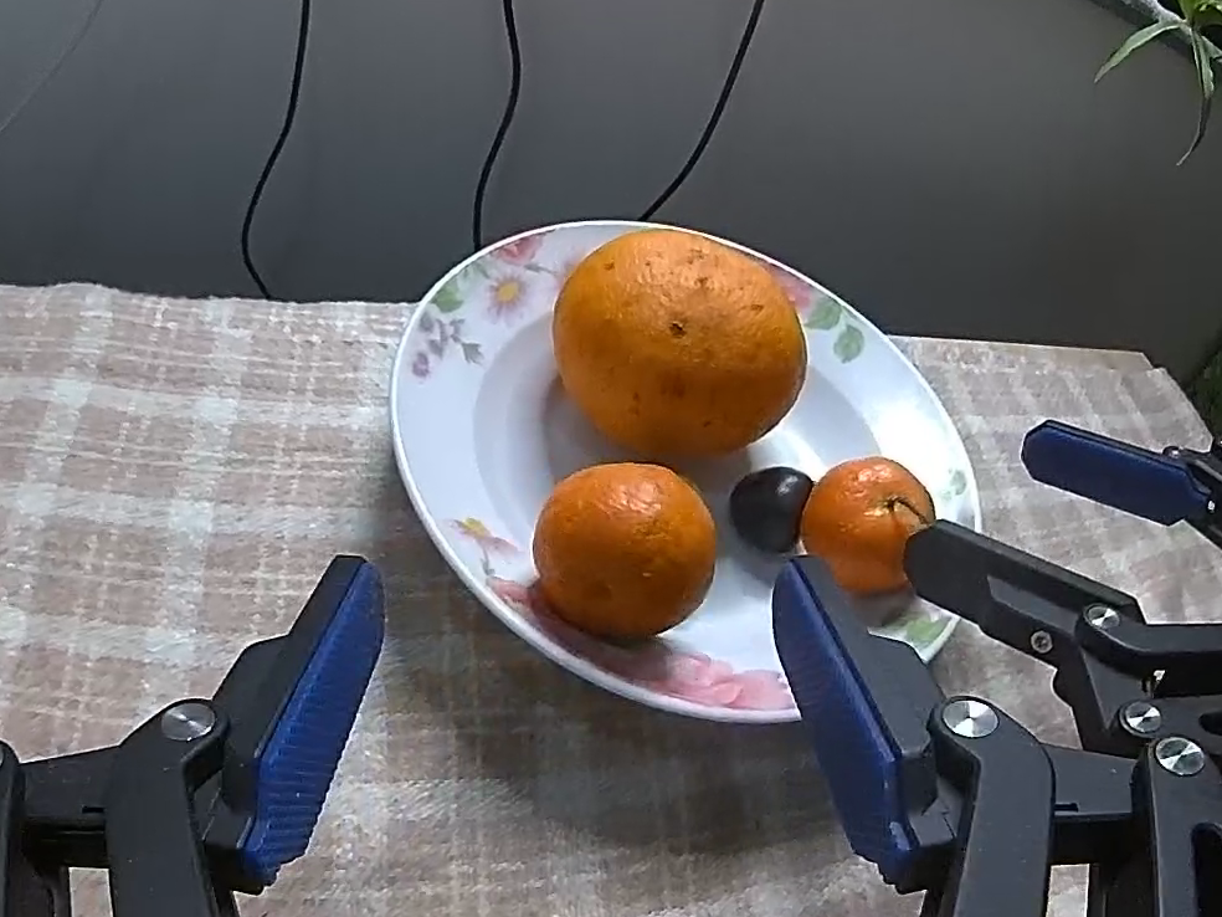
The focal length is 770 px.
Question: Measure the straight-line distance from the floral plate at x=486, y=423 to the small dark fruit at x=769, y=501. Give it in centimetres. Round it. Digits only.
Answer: 8

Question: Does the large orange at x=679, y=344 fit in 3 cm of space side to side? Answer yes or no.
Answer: No

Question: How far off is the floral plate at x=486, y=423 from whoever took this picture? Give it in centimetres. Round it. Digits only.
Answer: 21

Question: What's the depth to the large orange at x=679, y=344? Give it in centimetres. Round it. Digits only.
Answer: 19

